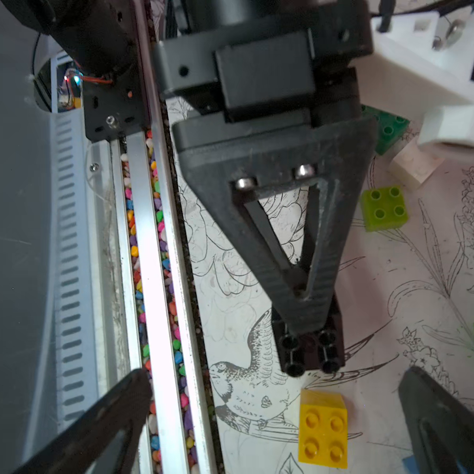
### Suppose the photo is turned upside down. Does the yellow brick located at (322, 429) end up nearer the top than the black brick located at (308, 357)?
yes

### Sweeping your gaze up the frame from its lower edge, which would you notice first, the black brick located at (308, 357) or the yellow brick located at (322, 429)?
the yellow brick

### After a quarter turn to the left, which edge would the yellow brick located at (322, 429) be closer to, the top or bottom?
top

